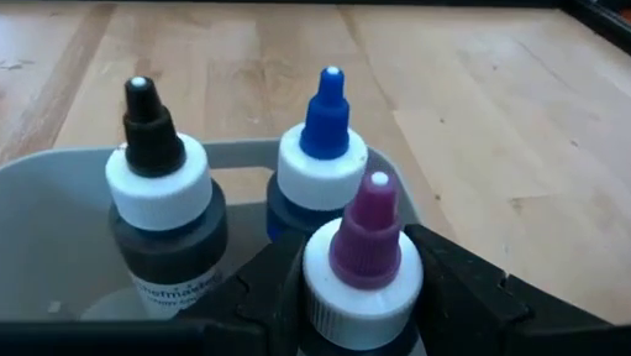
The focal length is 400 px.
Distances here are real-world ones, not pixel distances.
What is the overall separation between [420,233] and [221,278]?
7.5 centimetres

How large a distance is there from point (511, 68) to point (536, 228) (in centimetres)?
20.3

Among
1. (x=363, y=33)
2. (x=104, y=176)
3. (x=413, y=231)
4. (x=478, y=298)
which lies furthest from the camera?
(x=363, y=33)

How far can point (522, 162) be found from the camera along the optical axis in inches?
11.05

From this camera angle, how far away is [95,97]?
0.294 meters

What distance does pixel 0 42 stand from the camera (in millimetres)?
336

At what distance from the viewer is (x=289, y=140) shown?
122mm

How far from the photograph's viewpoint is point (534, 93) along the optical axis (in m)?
0.351

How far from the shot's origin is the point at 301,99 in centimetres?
31.4

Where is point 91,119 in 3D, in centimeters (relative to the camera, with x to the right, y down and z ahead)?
(-15.3, -4.0, 27.5)

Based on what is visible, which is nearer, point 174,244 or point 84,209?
point 174,244

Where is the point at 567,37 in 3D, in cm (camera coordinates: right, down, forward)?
(28.1, -15.6, 44.3)

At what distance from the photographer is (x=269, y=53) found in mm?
361

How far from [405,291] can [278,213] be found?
2.11 inches

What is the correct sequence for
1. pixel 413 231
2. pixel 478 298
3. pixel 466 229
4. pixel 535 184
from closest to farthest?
pixel 478 298, pixel 413 231, pixel 466 229, pixel 535 184

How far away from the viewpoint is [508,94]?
345 millimetres

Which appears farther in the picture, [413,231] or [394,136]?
[394,136]

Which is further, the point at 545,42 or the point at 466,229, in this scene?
the point at 545,42

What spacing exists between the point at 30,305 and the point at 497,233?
0.224 meters

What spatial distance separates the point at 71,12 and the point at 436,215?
1.268 feet

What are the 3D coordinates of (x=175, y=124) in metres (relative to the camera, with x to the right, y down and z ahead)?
(-0.097, -0.037, 0.280)

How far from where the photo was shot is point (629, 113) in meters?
0.340

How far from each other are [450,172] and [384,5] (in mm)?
278
